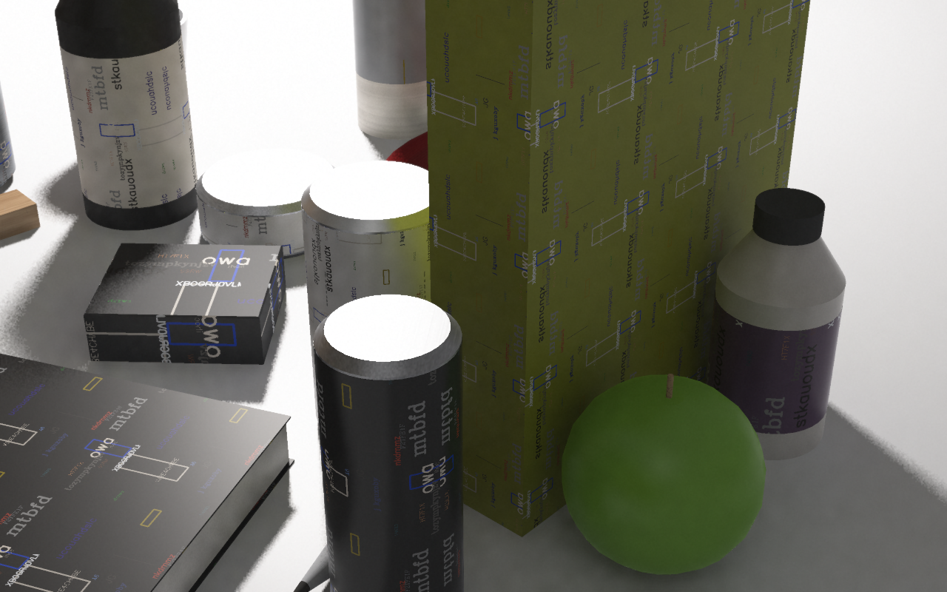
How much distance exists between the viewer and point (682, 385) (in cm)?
58.0

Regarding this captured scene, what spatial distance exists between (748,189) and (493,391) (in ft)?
0.54

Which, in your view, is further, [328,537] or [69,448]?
[69,448]

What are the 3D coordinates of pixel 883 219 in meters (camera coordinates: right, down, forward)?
(0.248, -0.046, 0.867)

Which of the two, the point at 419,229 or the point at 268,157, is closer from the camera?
the point at 419,229

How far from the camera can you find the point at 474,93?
1.735 feet

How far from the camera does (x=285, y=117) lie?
3.282ft

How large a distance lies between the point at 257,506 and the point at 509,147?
0.21 metres

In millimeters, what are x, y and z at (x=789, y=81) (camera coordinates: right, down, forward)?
(144, -98, 653)

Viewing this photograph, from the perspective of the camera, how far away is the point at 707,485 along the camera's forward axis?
1.807 feet

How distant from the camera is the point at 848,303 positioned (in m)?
0.78

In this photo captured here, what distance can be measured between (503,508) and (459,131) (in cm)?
17.1

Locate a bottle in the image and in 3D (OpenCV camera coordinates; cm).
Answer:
[778,323], at (13.3, 1.2, 62.4)

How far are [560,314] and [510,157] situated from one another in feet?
0.25

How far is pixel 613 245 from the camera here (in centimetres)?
58.7

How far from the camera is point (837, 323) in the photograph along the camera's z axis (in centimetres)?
63.8

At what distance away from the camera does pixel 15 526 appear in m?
0.58
